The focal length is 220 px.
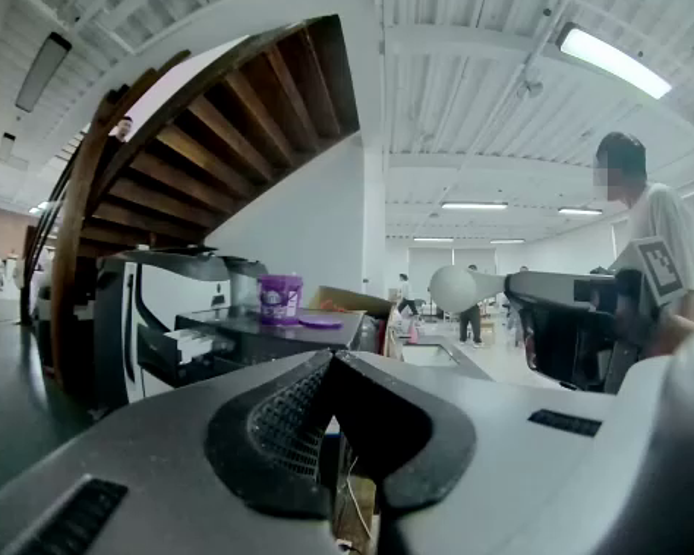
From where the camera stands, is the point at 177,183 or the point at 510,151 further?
the point at 510,151

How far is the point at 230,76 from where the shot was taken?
0.864 m

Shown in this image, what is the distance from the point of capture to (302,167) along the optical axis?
79.38 inches

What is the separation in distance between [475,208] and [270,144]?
143.11 inches

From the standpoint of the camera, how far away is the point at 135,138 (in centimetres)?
85.7

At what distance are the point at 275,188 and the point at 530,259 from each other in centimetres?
541.2

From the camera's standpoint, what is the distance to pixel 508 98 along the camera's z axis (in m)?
1.385

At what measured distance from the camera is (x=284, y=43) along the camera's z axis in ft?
2.828

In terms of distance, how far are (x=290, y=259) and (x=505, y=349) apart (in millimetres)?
4079

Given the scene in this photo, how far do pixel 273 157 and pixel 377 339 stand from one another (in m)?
1.787

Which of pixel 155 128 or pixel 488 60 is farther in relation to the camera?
pixel 488 60

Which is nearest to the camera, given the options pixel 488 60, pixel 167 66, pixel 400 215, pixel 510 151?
pixel 167 66

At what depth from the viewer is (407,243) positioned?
4.654 meters

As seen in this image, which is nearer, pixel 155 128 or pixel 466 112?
pixel 155 128

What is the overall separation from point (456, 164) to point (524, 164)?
1.043 m

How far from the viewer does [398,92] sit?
151.5 cm

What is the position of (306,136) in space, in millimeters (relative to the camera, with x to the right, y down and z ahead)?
(-353, -1256, 1712)

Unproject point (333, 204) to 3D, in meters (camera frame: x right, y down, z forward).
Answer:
(-0.129, -0.693, 2.017)

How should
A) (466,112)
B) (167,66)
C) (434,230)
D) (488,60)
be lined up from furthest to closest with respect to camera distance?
(434,230) → (466,112) → (488,60) → (167,66)

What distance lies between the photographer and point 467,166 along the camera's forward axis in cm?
242.0

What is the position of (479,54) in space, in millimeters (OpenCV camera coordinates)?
(891, -1363, 872)

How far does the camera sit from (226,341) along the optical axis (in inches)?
24.54

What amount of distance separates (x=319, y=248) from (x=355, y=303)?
70.7 centimetres
